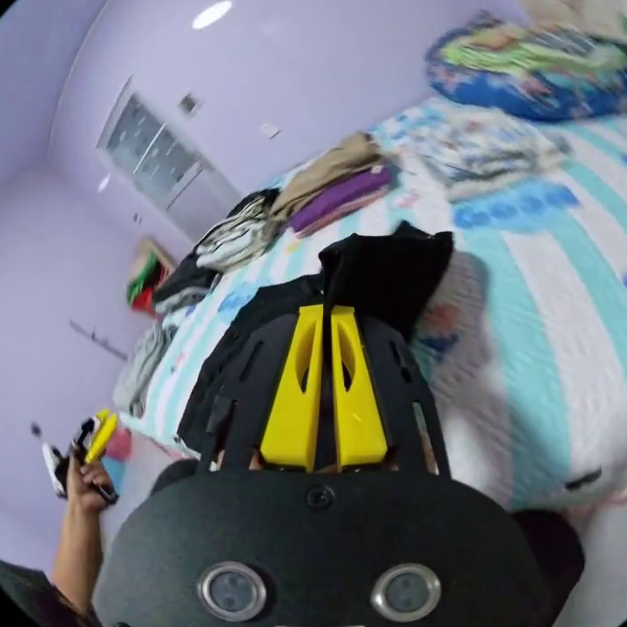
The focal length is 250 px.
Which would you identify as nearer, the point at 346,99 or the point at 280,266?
the point at 280,266

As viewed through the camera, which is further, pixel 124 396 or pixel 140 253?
pixel 140 253

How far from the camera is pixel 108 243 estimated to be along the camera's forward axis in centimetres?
236.1

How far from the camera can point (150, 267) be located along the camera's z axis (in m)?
2.438

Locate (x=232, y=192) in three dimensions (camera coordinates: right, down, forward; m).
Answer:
(-0.705, -1.029, 1.898)

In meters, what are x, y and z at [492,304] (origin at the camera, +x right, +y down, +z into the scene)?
(0.242, -0.012, 0.280)

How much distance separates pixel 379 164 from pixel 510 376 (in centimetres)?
65.0

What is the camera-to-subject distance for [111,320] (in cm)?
229.6

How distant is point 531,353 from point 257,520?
1.033ft

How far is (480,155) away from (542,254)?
0.855ft

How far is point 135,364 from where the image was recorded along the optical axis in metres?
0.887

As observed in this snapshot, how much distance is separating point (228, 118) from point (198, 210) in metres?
0.974

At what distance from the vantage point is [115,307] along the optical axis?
2356mm

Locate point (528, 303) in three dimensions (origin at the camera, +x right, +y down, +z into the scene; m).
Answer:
(0.279, -0.012, 0.246)

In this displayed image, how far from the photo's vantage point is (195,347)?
734mm

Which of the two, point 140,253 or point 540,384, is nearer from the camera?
point 540,384

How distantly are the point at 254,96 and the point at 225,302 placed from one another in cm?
144.5

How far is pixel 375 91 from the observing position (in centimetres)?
108.8

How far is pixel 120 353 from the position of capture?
2.305 m

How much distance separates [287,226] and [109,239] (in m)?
2.902

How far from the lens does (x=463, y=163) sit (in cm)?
38.9

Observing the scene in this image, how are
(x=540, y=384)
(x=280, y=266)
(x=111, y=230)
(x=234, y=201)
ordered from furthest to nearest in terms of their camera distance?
(x=111, y=230) > (x=234, y=201) > (x=280, y=266) > (x=540, y=384)

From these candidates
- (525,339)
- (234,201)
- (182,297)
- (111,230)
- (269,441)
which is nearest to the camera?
(269,441)
